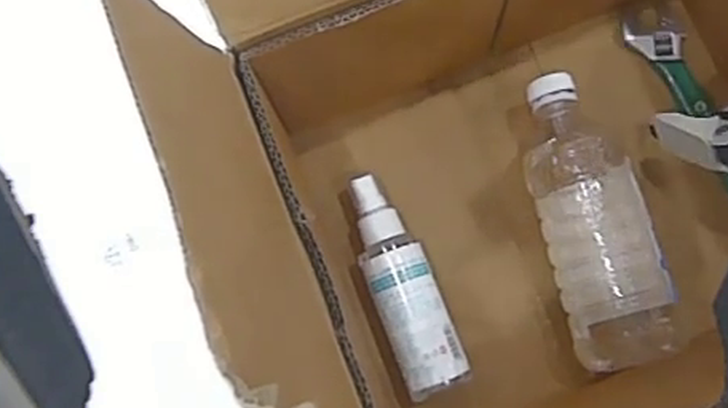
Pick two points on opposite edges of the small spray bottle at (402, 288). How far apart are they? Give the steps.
Actual size: about 14.0 cm
Edge pixels: (358, 176), (442, 389)
Apparent size = sqrt((442 - 358)^2 + (389 - 176)^2) = 229 px
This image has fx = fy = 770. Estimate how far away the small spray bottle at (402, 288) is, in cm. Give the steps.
Depth = focal length * actual size / apparent size = 770 * 14.0 / 229 = 47.1 cm
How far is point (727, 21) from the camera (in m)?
0.486
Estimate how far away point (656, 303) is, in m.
0.443
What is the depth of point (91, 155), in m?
0.524
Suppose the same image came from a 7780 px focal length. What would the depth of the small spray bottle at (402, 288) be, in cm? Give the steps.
Depth = focal length * actual size / apparent size = 7780 * 14.0 / 229 = 475.6 cm
